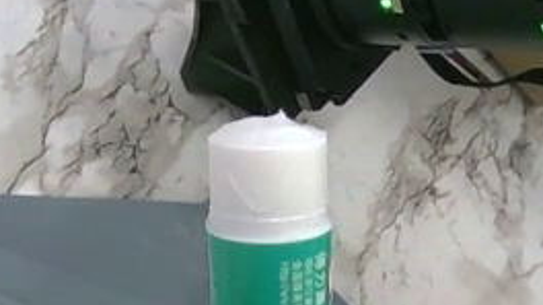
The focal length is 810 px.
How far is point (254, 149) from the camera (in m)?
0.112
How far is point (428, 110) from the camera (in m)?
0.468
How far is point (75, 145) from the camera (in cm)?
37.2
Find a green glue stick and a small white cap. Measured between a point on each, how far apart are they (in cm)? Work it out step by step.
Green glue stick: pixel (268, 223), depth ≈ 11.5 cm
Small white cap: pixel (264, 157), depth ≈ 11.3 cm
Difference in the image plane ≈ 0.9 cm
Depth difference = 11.5 − 11.3 = 0.2 cm
Total distance = √(difference in the image plane² + depth difference²) = √(0.9² + 0.2²) = 0.9 cm
